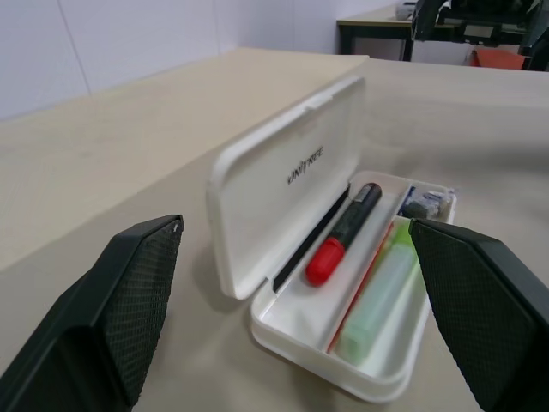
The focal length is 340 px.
Between pixel (113, 143) and pixel (89, 211), which is nearer the lens? Answer in a sentence.
Answer:
That's pixel (89, 211).
What's the depth to pixel (257, 138)? Tell me briefly.
Answer:
About 0.160 m.
Not the pixel distance, the real one: how far is pixel (157, 335) from pixel (261, 382)? Tell me briefly.
Answer:
Just about 0.109 m.
please estimate depth for pixel (157, 335)
Answer in a sentence.
Answer:
Its depth is about 0.080 m.
Ranking pixel (261, 382) and pixel (126, 248) by distance from the camera, which comes out farther? Answer in a sentence.
Answer:
I'd go with pixel (261, 382).
Give the depth of pixel (135, 377) relative to the camera. Tell me briefly.
Answer:
0.068 m.
